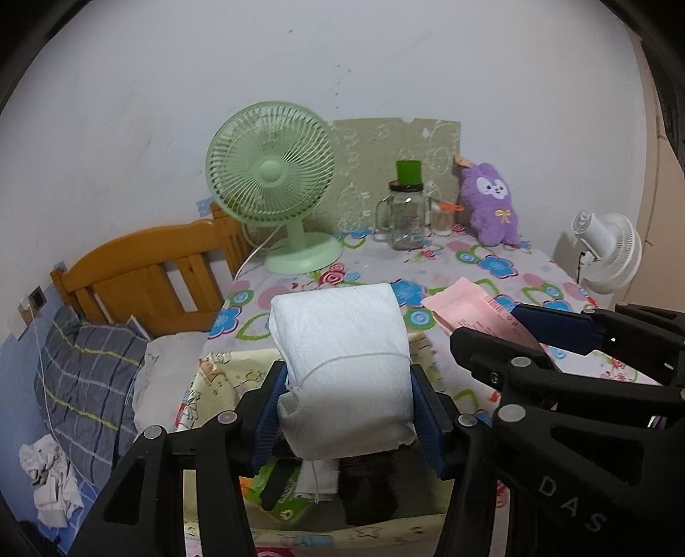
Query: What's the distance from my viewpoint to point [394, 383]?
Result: 10 cm
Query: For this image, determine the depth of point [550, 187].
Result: 58 cm
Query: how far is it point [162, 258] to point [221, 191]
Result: 40 cm
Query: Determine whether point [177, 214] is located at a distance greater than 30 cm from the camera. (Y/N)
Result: Y
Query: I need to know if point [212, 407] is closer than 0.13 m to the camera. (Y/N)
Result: N
